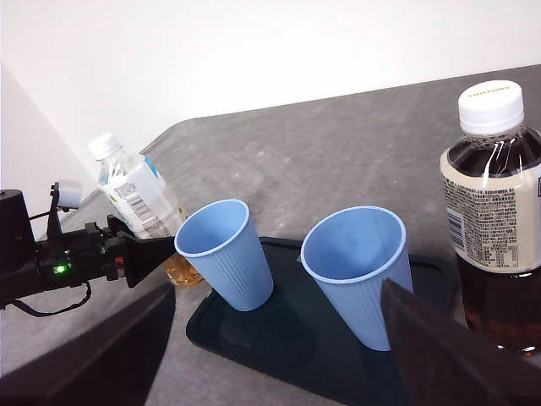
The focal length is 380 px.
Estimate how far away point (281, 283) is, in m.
0.434
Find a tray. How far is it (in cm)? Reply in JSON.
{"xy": [293, 338], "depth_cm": 37.3}
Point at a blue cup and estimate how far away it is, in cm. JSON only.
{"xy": [353, 249], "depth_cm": 34.2}
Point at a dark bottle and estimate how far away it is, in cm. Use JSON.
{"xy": [491, 171], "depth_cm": 20.4}
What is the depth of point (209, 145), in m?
0.840
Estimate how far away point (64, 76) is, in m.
1.082
